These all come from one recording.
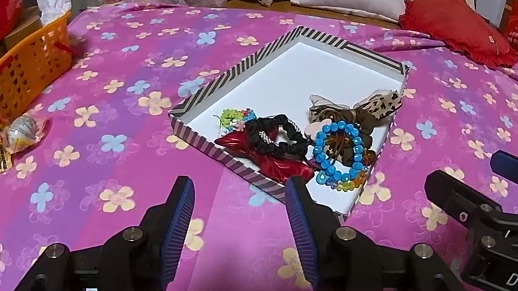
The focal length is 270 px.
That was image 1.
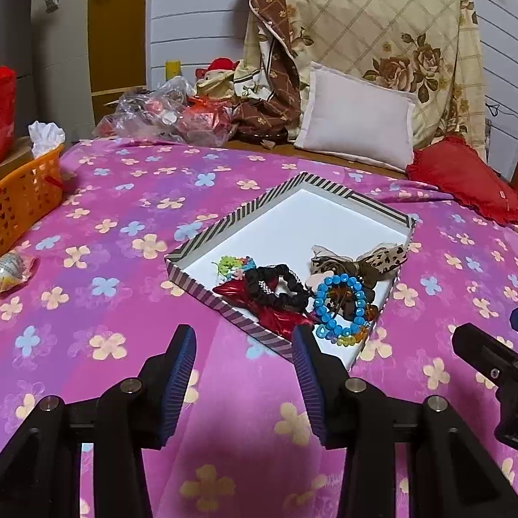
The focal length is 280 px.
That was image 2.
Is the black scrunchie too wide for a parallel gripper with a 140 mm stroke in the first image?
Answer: no
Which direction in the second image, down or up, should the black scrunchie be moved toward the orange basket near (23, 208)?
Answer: up
